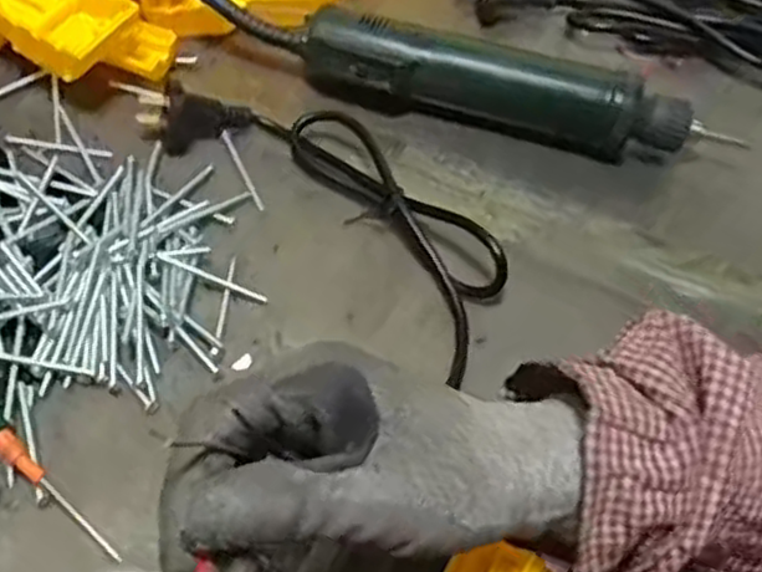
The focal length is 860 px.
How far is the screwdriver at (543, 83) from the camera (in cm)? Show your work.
Opposite edges: (303, 29), (744, 145)
Physical span across the view ~ 25.5 cm
Span in the image = sqrt((744 - 303)**2 + (145 - 29)**2) = 456 px
Depth = focal length * physical span / span in the image = 860 * 25.5 / 456 = 48.1 cm
